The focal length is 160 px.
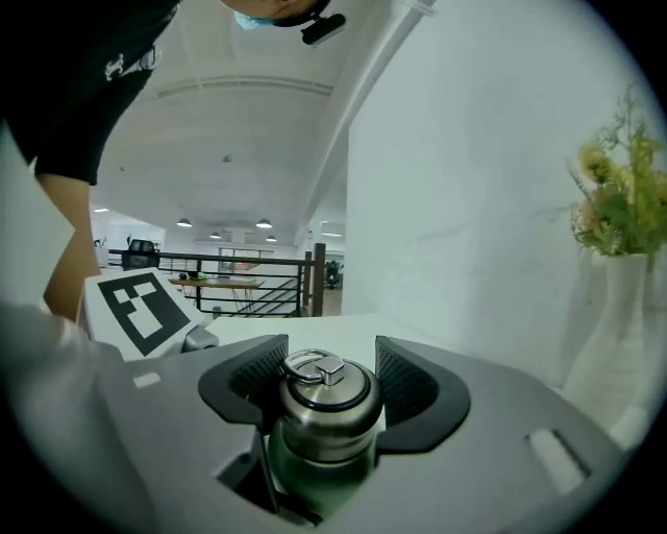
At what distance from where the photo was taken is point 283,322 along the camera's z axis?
457mm

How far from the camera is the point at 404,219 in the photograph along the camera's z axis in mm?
512

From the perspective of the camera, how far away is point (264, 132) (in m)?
2.426

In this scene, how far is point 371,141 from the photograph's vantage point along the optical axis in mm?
730

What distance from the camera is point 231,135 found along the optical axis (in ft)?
7.587

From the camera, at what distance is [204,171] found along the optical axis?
3.246 metres

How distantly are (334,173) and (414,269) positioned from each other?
1838 millimetres

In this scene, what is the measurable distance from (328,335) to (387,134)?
0.857 m

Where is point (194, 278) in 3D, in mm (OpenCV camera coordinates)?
(-1476, 181, 1334)

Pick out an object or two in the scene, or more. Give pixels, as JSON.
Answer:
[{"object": "steel lid", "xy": [325, 402]}]

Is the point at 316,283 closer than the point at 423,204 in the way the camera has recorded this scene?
No

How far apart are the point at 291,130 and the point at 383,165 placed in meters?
2.949

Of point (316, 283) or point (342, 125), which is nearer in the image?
point (342, 125)

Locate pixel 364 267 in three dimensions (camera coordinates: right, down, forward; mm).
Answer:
(153, 28, 786)

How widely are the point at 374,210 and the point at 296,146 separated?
3.284 meters

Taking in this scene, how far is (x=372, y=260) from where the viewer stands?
0.712m

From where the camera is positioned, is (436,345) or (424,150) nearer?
(436,345)

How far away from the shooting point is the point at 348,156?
1065 mm
